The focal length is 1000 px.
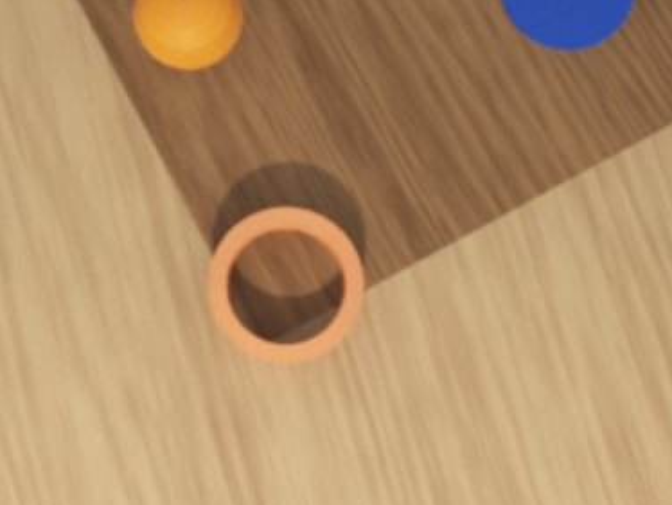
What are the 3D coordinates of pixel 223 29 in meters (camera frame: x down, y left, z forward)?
(-0.139, 0.070, 0.620)

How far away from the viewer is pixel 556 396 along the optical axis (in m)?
0.663

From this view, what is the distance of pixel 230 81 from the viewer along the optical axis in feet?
2.196

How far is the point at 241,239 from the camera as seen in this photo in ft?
2.088

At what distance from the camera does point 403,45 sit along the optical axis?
677 mm

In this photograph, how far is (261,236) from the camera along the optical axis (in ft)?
2.170

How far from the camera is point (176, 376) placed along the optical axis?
0.652 m

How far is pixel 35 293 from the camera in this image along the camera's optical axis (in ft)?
2.139

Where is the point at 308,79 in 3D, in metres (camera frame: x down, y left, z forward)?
(-0.116, 0.019, 0.672)

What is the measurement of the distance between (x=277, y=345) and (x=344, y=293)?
0.057m

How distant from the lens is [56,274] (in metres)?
0.654

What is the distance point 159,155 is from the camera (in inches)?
26.13

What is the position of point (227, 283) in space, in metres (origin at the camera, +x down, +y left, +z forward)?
(0.020, 0.070, 0.646)
